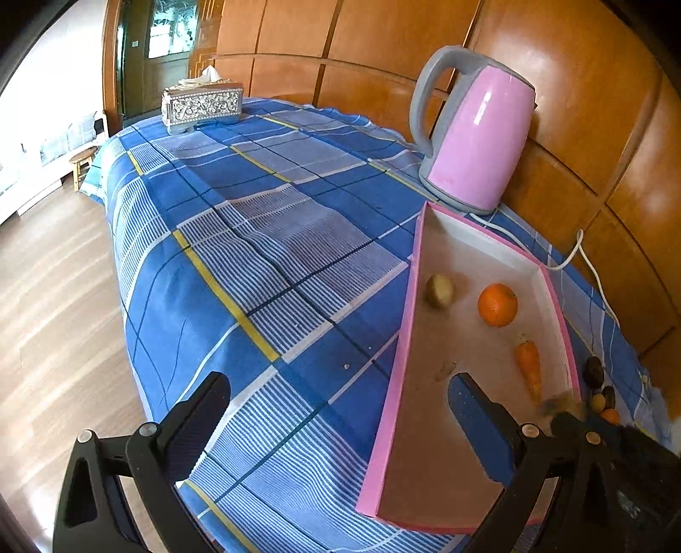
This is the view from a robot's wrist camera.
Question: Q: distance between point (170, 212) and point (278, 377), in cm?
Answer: 20.7

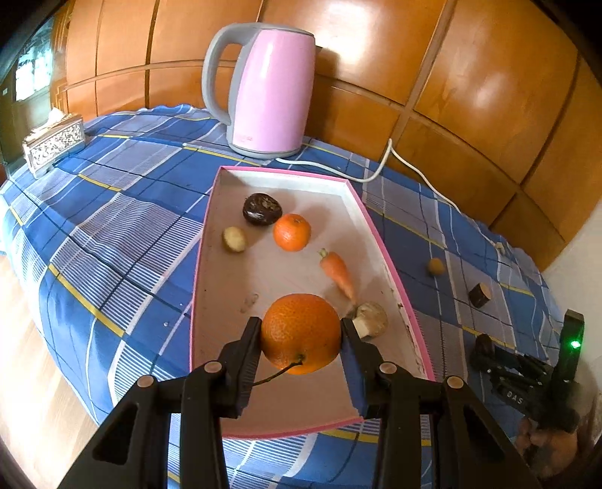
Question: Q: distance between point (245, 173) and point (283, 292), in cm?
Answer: 17.6

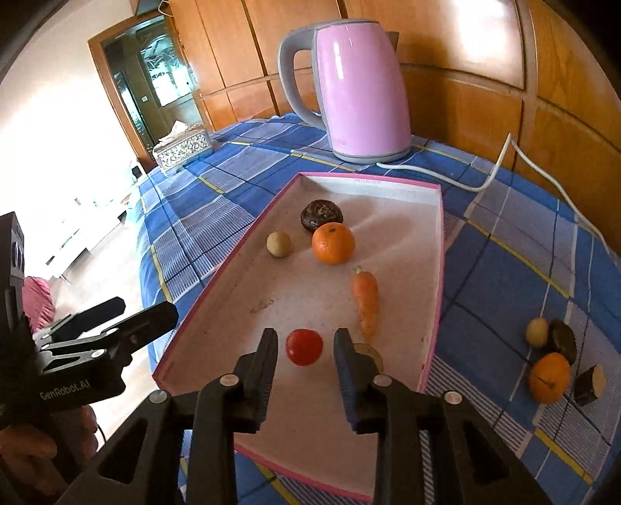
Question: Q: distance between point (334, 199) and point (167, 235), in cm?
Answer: 26.7

